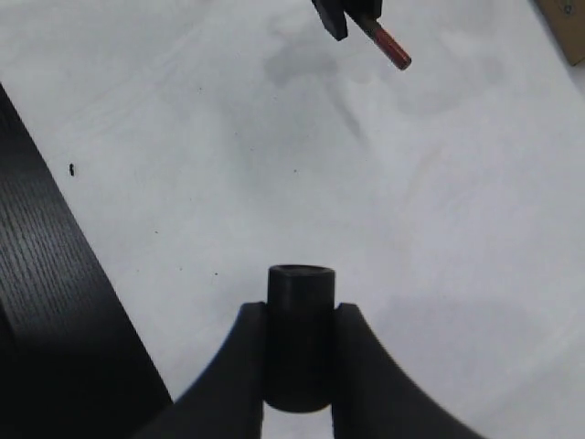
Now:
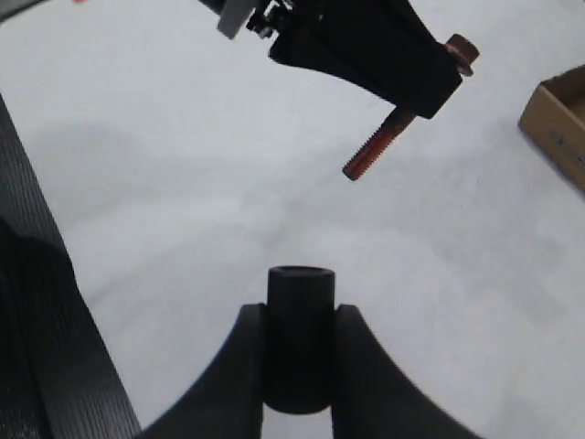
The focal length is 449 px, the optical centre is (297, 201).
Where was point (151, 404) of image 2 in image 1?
[62, 157]
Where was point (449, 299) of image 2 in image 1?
[383, 91]
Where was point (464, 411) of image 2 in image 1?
[378, 188]
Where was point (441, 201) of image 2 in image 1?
out of view
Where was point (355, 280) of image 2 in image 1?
[293, 60]
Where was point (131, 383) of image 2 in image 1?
[37, 134]
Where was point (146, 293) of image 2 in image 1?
[51, 39]
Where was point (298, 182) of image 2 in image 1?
out of view
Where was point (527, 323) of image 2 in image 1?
[448, 120]
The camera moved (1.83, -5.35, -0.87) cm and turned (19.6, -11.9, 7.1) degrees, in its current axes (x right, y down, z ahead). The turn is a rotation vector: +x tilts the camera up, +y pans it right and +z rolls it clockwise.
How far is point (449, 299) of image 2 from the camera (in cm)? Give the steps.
In image 1: (383, 91)
Lens distortion: small
Corrected for the turn = (383, 91) rotated by (-19.6, 11.9, -7.1) degrees = (476, 229)
Disparity in y = 229 − 299 = -70 px
Pixels from centre = 229 − 201 = 28 px
Depth = (focal length × move down − pixels from centre × move ahead) ÷ disparity = (449 × (-5.35) − 28 × (-0.87)) ÷ (-70) = (-2402.15 − (-24.36)) ÷ (-70) = -2377.79 ÷ (-70) = 34.0 cm
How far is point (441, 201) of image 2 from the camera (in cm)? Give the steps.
In image 1: out of view, so can't triangulate
Depth ≈ 38.6 cm
